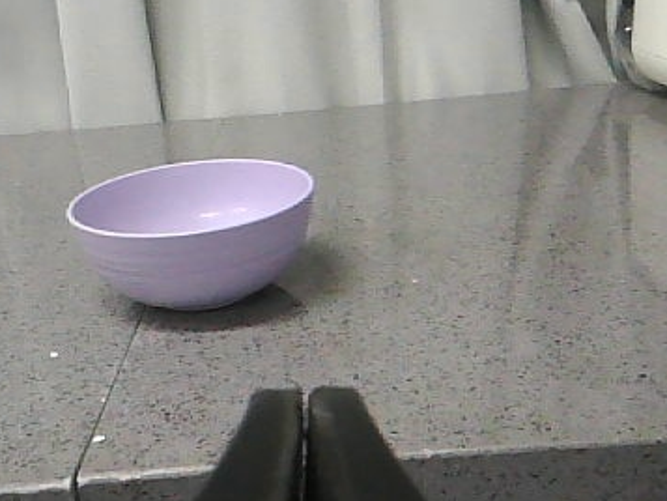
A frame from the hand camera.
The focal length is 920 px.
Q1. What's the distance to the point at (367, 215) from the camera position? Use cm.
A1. 62.6

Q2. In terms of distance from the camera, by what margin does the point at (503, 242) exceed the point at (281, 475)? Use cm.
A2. 46.8

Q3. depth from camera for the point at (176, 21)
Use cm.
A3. 94.4

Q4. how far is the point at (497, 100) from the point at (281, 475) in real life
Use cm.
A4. 86.6

